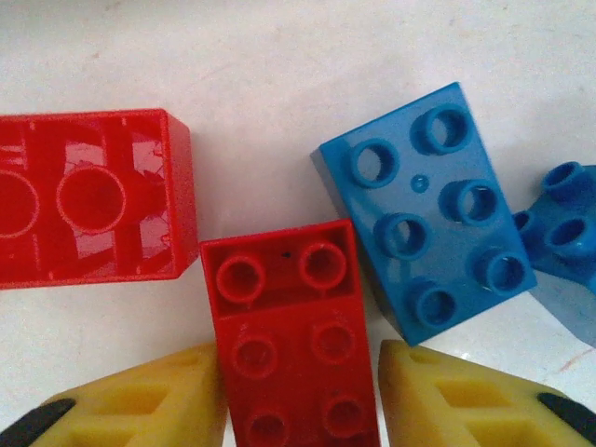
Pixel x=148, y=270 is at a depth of 7 cm.
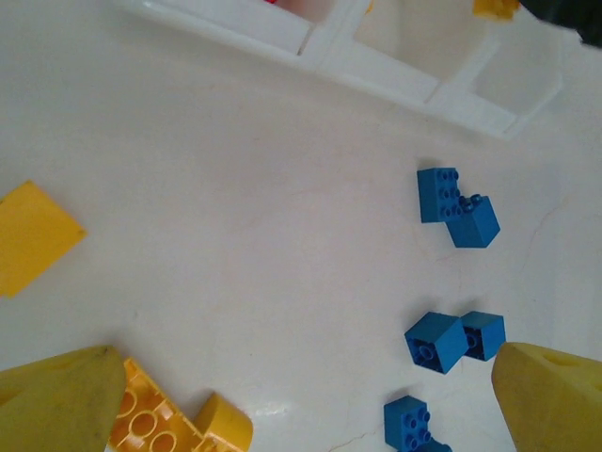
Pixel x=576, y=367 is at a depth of 7 cm.
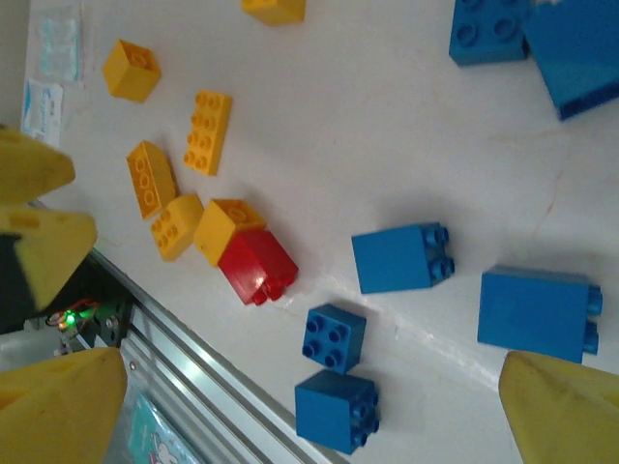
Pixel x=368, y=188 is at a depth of 23 cm.
